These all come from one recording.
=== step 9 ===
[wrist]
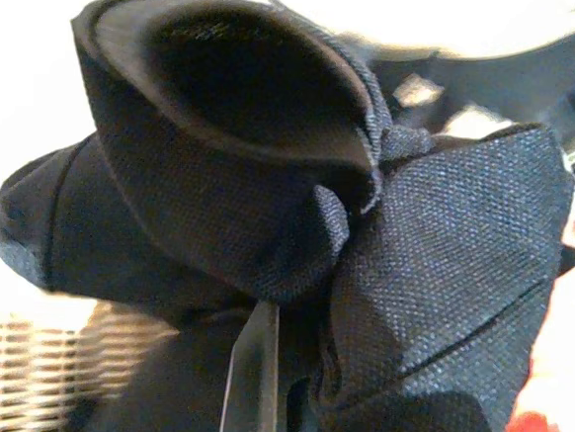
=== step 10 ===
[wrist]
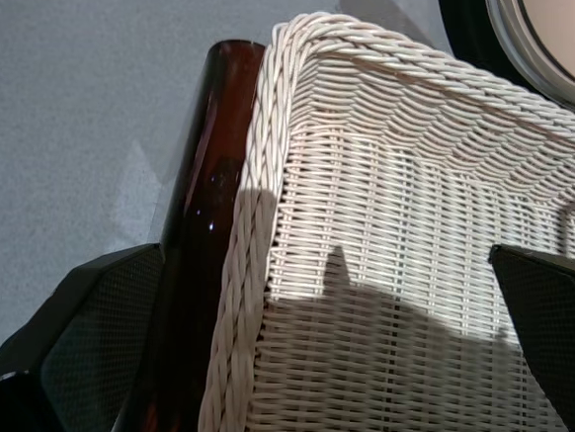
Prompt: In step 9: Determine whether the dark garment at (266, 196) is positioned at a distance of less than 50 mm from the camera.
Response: Nope.

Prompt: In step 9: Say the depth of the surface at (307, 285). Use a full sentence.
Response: By my estimate, the surface at (307, 285) is 73 mm from the camera.

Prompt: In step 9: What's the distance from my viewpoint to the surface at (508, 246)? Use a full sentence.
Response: The surface at (508, 246) sits 67 mm from the camera.

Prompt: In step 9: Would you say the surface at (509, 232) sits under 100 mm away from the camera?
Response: Yep.

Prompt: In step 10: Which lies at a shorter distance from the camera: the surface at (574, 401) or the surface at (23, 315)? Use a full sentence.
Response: Between the surface at (23, 315) and the surface at (574, 401), the nearer to the camera turns out to be the surface at (574, 401).

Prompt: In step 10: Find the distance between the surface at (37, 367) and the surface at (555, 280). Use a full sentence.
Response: The surface at (37, 367) and the surface at (555, 280) sit about 97 mm from each other.

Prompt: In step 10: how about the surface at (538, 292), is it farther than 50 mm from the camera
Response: Yep.

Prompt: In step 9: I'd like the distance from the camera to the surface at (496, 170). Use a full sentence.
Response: The image puts the surface at (496, 170) at a depth of 68 mm.

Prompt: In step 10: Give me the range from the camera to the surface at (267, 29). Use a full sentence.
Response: The surface at (267, 29) sits 573 mm from the camera.

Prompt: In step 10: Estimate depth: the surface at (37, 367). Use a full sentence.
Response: The surface at (37, 367) lies at roughly 60 mm from the camera.

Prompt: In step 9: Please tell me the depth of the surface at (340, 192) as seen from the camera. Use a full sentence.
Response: From the lens, the surface at (340, 192) is about 68 mm away.

